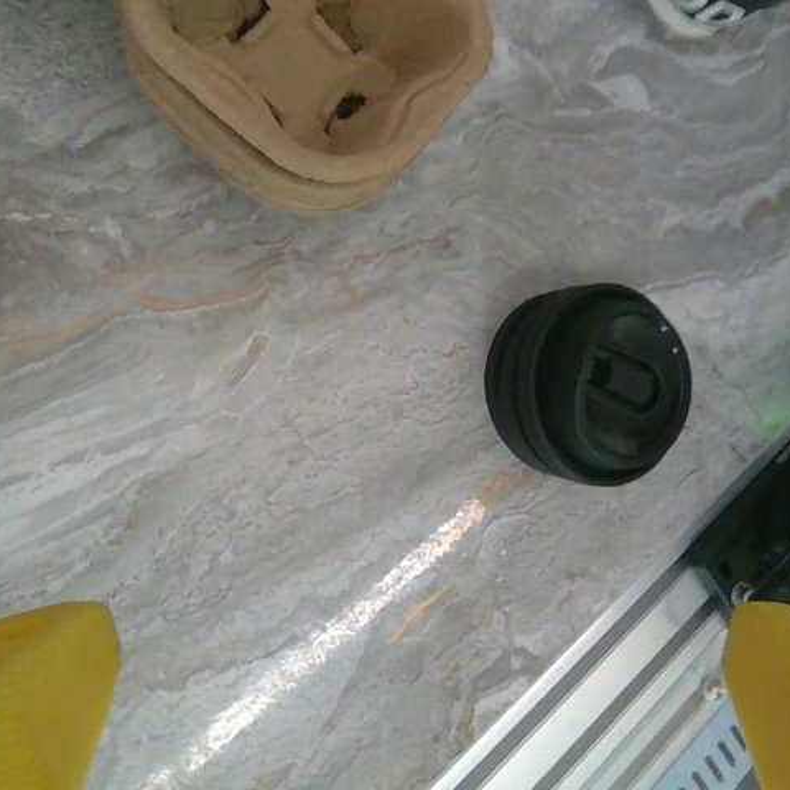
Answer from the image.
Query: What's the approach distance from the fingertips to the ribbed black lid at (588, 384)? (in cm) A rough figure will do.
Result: 17cm
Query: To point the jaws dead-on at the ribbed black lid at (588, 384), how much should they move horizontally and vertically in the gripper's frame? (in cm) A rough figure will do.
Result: right: 7cm, then down: 4cm
